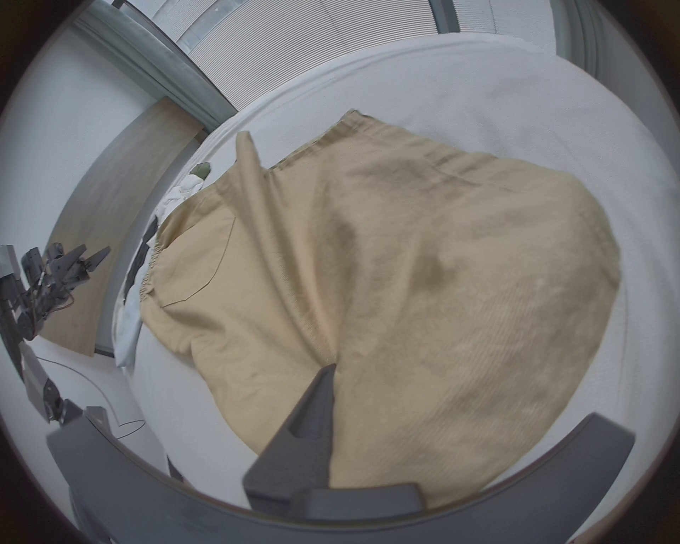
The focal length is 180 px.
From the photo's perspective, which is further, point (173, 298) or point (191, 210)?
point (191, 210)

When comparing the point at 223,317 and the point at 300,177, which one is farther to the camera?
the point at 300,177

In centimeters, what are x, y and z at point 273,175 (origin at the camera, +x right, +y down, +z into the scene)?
(-8.6, -12.6, 21.3)

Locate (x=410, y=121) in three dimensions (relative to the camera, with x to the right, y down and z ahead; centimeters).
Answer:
(6.8, -14.4, 13.7)

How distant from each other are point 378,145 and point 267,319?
0.632 feet

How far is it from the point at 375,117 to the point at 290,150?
0.386ft

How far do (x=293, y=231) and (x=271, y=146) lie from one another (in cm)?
20.5

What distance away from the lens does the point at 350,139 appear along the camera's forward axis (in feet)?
0.594

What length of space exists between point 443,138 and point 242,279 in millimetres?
224

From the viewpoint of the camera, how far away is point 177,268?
20.6 centimetres

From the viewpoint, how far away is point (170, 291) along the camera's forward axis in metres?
0.190

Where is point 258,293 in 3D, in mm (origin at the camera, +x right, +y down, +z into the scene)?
(-71, 18, 153)

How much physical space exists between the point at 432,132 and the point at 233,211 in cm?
24.3

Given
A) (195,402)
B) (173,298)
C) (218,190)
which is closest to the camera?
(195,402)

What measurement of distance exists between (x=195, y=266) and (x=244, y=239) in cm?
8.5

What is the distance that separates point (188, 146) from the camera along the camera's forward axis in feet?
2.796

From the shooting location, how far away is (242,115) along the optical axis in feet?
1.986

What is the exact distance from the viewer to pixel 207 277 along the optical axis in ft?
0.605

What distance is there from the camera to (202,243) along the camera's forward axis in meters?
0.211

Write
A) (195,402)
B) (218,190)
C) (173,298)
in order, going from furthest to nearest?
1. (218,190)
2. (173,298)
3. (195,402)

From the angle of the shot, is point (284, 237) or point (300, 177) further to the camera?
point (300, 177)

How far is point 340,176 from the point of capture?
155mm

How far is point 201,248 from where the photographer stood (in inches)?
8.21
